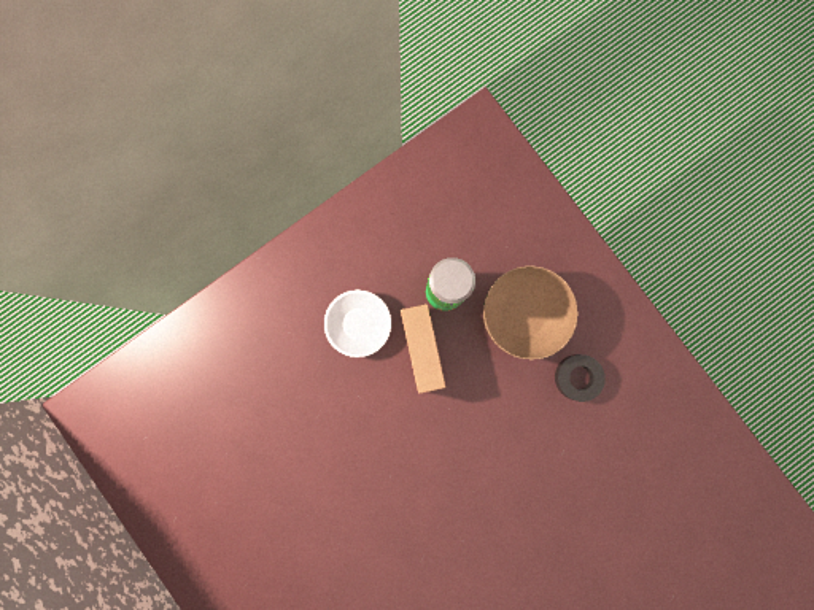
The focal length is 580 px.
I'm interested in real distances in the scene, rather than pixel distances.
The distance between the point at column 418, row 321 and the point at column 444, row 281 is 8.6 centimeters.
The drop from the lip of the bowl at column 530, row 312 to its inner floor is 5.0 centimeters.
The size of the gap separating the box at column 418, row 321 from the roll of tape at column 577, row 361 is 15.2 centimeters.
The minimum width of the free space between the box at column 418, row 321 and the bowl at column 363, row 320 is 1.5 centimeters.
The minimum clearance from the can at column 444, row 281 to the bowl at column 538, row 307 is 2.4 centimeters.
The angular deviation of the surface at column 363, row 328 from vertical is 89 degrees.
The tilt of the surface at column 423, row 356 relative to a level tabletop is 0 degrees.
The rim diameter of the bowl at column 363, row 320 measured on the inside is 8.2 centimeters.
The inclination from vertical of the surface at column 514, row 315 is 90 degrees.
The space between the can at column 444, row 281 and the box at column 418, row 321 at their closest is 0.7 centimeters.
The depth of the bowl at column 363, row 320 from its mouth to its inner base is 2.1 centimeters.
